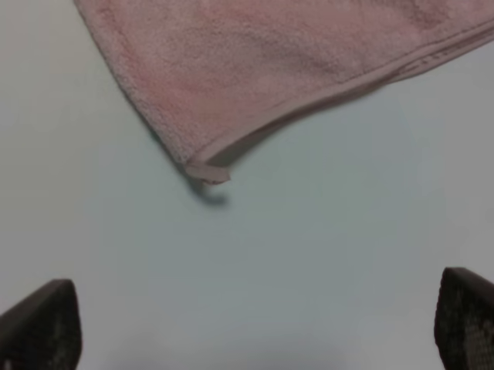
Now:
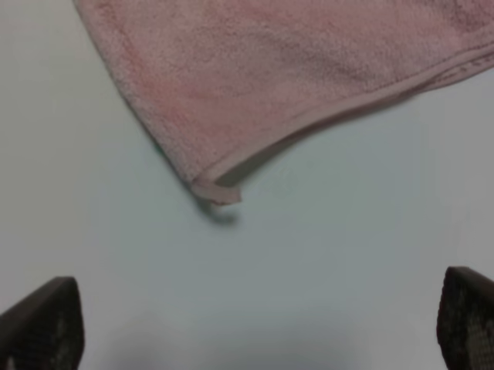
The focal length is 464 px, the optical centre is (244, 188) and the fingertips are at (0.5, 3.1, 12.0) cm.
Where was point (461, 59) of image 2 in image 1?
[421, 53]
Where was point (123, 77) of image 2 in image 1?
[122, 72]
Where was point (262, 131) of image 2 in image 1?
[248, 118]
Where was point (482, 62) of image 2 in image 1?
[441, 55]
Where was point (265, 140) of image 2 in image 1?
[251, 126]
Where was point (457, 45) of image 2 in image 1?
[417, 40]
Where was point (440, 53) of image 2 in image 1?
[402, 48]
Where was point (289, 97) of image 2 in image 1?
[270, 88]
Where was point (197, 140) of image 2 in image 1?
[190, 125]
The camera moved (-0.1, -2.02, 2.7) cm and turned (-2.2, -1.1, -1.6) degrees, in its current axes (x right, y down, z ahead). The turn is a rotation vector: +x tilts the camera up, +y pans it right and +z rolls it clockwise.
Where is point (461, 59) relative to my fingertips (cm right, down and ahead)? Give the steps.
Match in image 1: (421, 53)
Lens distortion: small
Without the rotation = (421, 53) rotated by (2.2, 1.1, 1.6) degrees = (438, 38)
Parallax in x = 438 - 461 = -23 px
Pixels from centre = 438 - 244 = 194 px
Depth = (focal length · move right - pixels from centre · move ahead) / parallax = (464 · (-0.1) - 194 · 2.7) / (-23) = (-46.4 - 523.8) / (-23) = -570.2 / (-23) = 24.8 cm
Right of the camera ≈ 11.4 cm
Down from the camera ≈ -6.8 cm
Offset = (right, down, depth) - fingertips = (11.4, -6.8, 24.8) - (0.5, 3.1, 12.0) = (10.9, -9.9, 12.8) cm
Would closing now pinch that exact spot? no
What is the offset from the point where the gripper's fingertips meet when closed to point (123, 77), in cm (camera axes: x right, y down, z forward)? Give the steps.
Match in image 1: (122, 72)
Lens distortion: small
Without the rotation = (122, 72) rotated by (2.2, 1.1, 1.6) degrees = (134, 50)
Parallax in y = 50 - 77 = -27 px
Pixels from centre = 50 - 188 = -138 px
Depth = (focal length · move down - pixels from centre · move ahead) / parallax = (464 · (-2.02) - (-138) · 2.7) / (-27) = (-937.28 - (-372.6)) / (-27) = -564.68 / (-27) = 20.9 cm
Right of the camera = (x - centre x) · depth / focal length = (123 - 244) · 20.9 / 464 = -5.5 cm
Down from the camera = (y - centre y) · depth / focal length = (77 - 188) · 20.9 / 464 = -5.0 cm
Offset = (right, down, depth) - fingertips = (-5.5, -5.0, 20.9) - (0.5, 3.1, 12.0) = (-6.0, -8.1, 8.9) cm
Would closing now pinch that exact spot? no
